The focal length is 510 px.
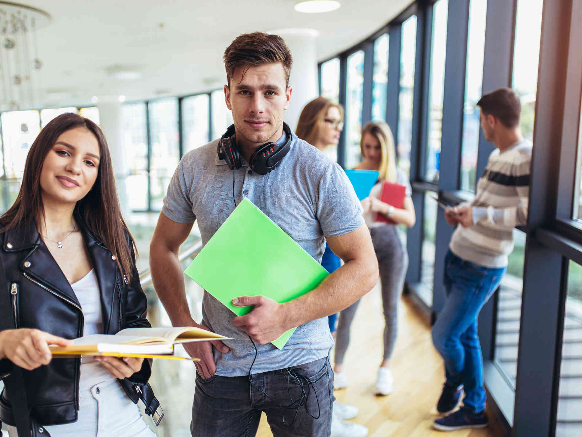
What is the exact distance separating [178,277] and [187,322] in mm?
136

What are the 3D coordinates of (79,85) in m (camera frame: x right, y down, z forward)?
(-4.38, -2.75, 10.37)

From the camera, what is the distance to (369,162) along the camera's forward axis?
312 centimetres

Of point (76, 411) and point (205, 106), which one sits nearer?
point (76, 411)

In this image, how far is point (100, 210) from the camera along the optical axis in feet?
4.38

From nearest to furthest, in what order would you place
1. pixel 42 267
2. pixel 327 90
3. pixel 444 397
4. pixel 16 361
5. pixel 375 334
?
pixel 16 361, pixel 42 267, pixel 444 397, pixel 375 334, pixel 327 90

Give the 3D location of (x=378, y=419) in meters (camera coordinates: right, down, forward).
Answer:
(0.48, 1.10, 2.78)

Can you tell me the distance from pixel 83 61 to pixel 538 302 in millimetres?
7610

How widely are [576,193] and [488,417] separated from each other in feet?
4.44

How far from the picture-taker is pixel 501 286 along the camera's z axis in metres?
3.16

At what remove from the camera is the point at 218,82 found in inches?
385

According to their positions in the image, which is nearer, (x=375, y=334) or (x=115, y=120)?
(x=375, y=334)

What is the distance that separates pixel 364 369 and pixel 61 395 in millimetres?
2572

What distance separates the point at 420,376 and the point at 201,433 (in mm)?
2232

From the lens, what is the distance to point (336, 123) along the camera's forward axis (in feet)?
8.46

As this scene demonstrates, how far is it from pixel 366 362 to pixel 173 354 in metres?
2.80

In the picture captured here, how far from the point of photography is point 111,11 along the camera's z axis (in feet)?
16.4

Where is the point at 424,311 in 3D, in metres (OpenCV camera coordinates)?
(1.18, 0.82, 4.49)

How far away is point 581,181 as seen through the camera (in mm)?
2082

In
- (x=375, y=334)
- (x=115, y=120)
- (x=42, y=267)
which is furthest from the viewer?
(x=115, y=120)

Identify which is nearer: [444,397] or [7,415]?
[7,415]

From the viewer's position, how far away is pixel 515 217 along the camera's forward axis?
2330 mm

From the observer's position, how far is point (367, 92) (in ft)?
21.4
